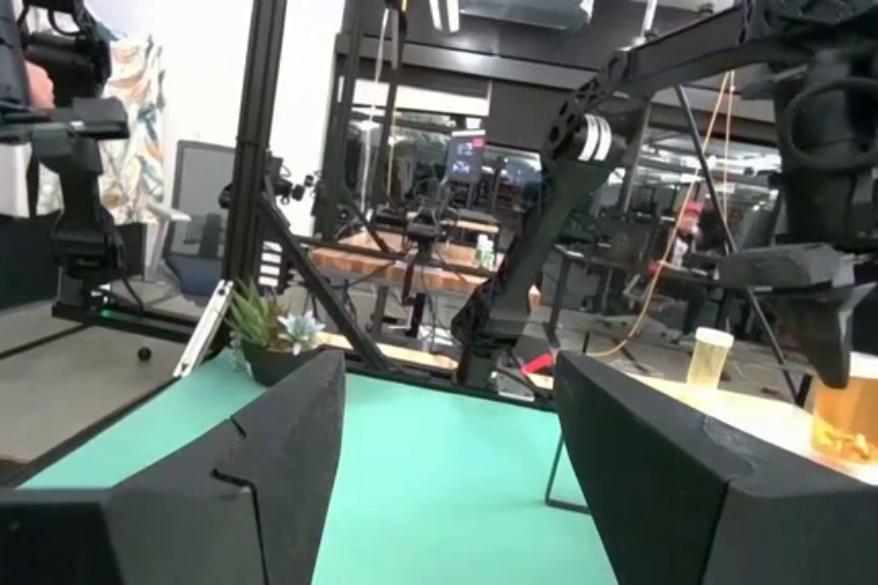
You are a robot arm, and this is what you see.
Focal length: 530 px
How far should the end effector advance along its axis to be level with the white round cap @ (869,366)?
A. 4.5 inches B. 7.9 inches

B.

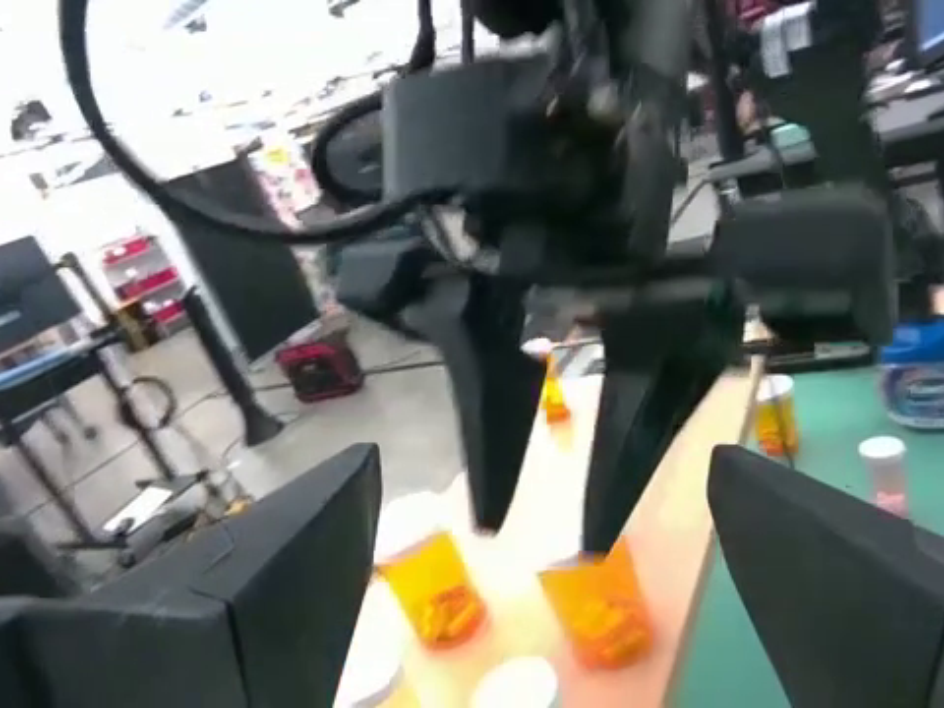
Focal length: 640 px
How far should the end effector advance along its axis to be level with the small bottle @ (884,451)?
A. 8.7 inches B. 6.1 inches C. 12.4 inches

C.

